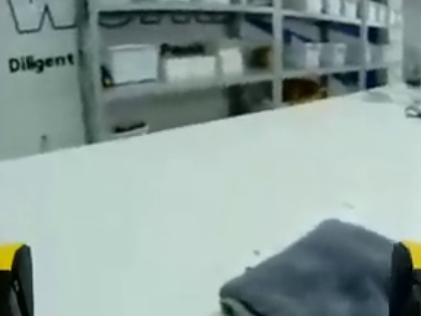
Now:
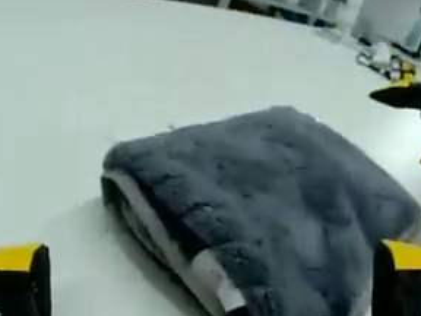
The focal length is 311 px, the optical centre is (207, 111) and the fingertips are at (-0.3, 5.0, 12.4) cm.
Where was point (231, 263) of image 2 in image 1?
out of view
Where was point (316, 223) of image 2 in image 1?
[347, 301]
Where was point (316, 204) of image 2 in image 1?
[348, 288]
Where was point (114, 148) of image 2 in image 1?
[224, 285]
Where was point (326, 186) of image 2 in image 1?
[355, 276]
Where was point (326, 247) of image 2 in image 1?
[353, 315]
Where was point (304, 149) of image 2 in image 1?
[341, 256]
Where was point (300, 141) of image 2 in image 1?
[338, 252]
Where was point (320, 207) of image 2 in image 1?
[351, 289]
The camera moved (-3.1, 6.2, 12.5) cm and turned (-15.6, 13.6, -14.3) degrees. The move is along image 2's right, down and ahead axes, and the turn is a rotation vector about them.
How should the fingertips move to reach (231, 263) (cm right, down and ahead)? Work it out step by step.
In image 1: out of view, so can't triangulate
Depth by eye ≈ 11.9 cm
Right of the camera ≈ 1.0 cm
Down from the camera ≈ 6.3 cm
From the fingertips = (right, down, depth) - fingertips = (1.0, 6.3, 11.9) - (-0.3, 5.0, 12.4) = (1.3, 1.3, -0.5) cm
Between the fingers? maybe
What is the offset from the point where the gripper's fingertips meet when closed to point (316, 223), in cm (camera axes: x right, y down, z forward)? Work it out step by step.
In image 1: (347, 301)
Lens distortion: too large to triangulate
Depth by eye ≈ 16.0 cm
Right of the camera ≈ 6.2 cm
Down from the camera ≈ 6.3 cm
From the fingertips = (right, down, depth) - fingertips = (6.2, 6.3, 16.0) - (-0.3, 5.0, 12.4) = (6.5, 1.3, 3.6) cm
Between the fingers? no
